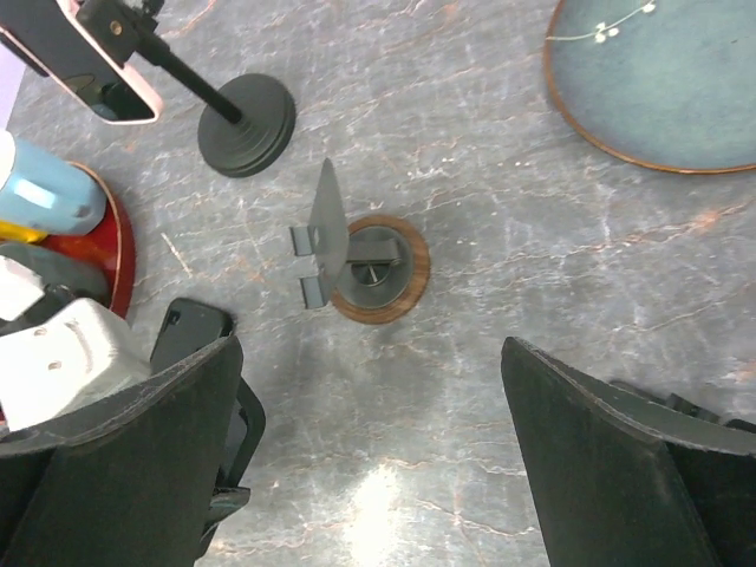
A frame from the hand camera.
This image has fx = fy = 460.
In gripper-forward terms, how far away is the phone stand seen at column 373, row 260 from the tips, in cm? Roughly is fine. About 17 centimeters along the axis.
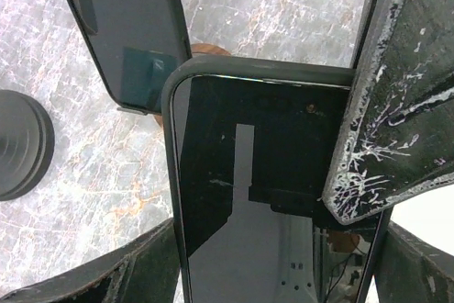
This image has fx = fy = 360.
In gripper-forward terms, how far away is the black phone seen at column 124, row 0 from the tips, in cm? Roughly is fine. About 14 centimeters along the axis.
